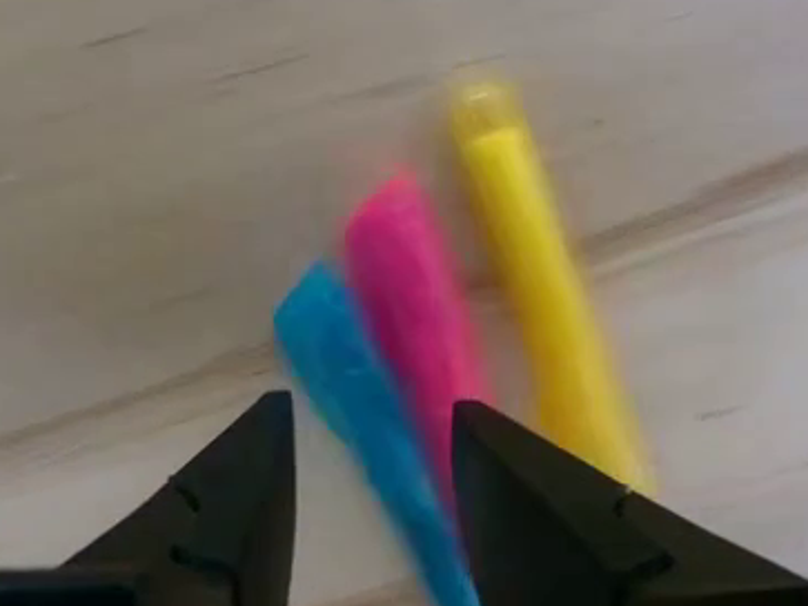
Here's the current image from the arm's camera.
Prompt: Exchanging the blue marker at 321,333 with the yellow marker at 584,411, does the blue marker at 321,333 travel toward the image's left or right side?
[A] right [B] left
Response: A

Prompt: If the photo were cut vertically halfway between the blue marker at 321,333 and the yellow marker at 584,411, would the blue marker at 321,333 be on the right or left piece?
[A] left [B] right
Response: A

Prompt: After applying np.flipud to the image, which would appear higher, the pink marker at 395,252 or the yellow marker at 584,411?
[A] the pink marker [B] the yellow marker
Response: B

